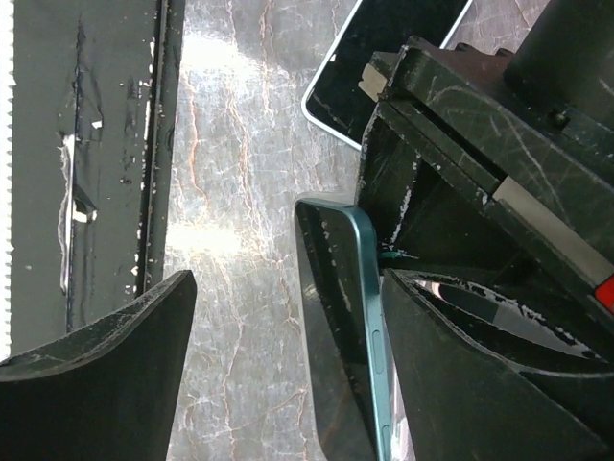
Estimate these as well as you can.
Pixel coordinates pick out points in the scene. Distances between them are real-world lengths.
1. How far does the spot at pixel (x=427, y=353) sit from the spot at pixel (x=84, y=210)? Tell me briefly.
33.6 cm
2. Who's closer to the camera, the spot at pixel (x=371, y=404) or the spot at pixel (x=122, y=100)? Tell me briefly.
The spot at pixel (x=371, y=404) is nearer.
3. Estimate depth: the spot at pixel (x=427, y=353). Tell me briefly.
Estimated at 9.8 cm.
